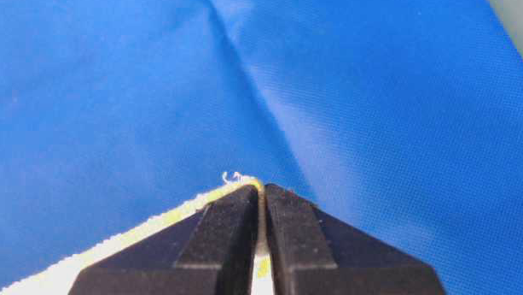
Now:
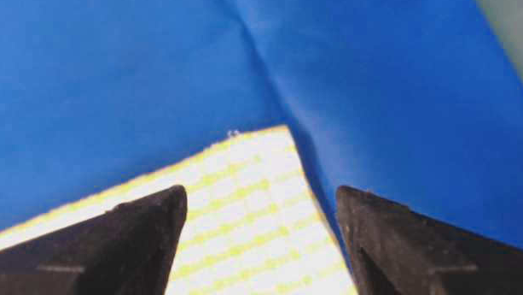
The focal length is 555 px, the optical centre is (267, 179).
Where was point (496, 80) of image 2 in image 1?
[497, 68]
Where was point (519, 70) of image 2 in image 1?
[522, 56]
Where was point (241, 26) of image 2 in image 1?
[209, 10]
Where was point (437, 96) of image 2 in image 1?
[431, 87]
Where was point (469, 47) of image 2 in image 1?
[467, 30]
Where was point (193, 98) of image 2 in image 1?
[156, 94]
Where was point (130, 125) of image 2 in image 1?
[85, 126]
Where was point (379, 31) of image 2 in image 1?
[365, 13]
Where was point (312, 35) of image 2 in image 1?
[290, 19]
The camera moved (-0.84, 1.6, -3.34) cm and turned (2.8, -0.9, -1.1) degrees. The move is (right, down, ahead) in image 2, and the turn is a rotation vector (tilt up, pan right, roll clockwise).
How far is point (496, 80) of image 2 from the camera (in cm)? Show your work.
In image 1: (497, 68)
Lens distortion: small
Without the rotation = (497, 68) rotated by (-2.8, 0.9, 1.1) degrees = (507, 100)
Parallax in y = 100 - 80 = 20 px
Pixels from centre = 100 - 179 = -79 px
Depth = (focal length * move down - pixels from centre * move ahead) / parallax = (555 * 1.6 - (-79) * (-3.34)) / 20 = (888 - 263.86) / 20 = 624.14 / 20 = 31.2 cm
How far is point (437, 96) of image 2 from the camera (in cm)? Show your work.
In image 1: (431, 87)
Lens distortion: small
Without the rotation = (431, 87) rotated by (-2.8, 0.9, 1.1) degrees = (441, 118)
Parallax in y = 118 - 96 = 22 px
Pixels from centre = 118 - 179 = -61 px
Depth = (focal length * move down - pixels from centre * move ahead) / parallax = (555 * 1.6 - (-61) * (-3.34)) / 22 = (888 - 203.74) / 22 = 684.26 / 22 = 31.1 cm
